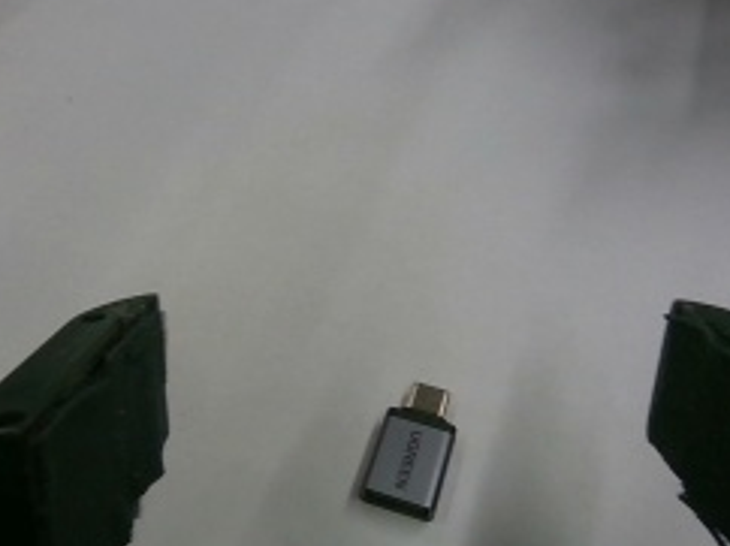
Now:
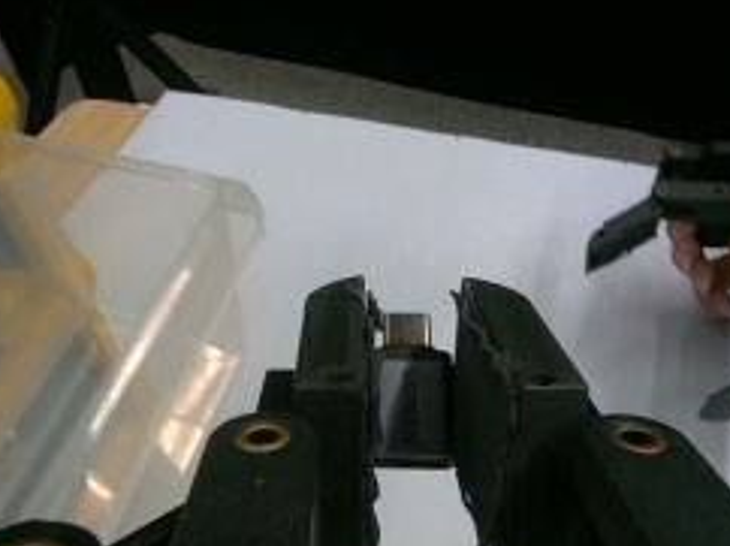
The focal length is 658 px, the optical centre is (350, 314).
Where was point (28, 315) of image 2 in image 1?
out of view
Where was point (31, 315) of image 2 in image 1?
out of view
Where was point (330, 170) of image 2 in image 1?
out of view
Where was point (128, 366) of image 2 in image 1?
out of view
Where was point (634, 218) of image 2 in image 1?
out of view
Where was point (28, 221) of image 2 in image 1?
out of view
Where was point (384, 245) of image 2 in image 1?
out of view
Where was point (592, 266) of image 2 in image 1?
out of view
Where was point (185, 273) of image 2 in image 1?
out of view
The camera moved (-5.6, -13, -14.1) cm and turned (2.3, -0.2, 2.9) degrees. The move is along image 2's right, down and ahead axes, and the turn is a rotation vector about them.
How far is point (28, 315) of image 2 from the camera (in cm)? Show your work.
In image 1: out of view, so can't triangulate
Estimated depth ≈ 22.6 cm
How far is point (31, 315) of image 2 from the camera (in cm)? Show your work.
In image 1: out of view, so can't triangulate
Estimated depth ≈ 22.7 cm
